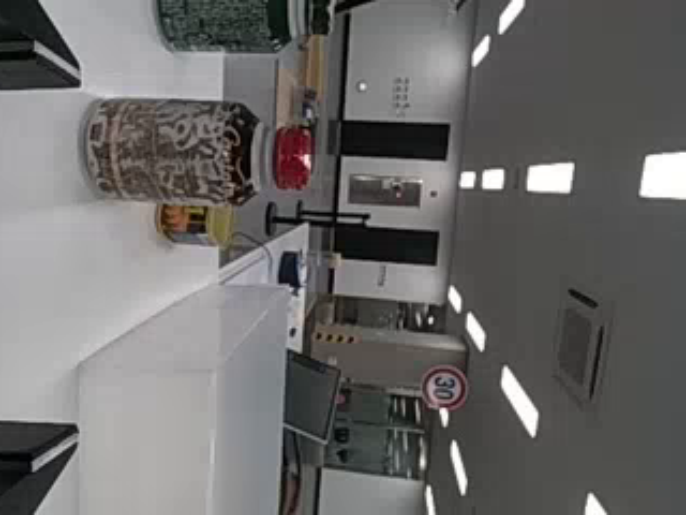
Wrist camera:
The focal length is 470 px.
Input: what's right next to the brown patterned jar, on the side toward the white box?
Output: a small yellow can
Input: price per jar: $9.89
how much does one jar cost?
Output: $9.89
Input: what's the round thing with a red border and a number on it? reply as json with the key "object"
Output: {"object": "speed limit sign"}
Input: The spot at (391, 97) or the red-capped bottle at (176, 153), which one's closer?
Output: the red-capped bottle at (176, 153)
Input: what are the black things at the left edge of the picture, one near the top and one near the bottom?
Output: they look like the fingers of the gripper.
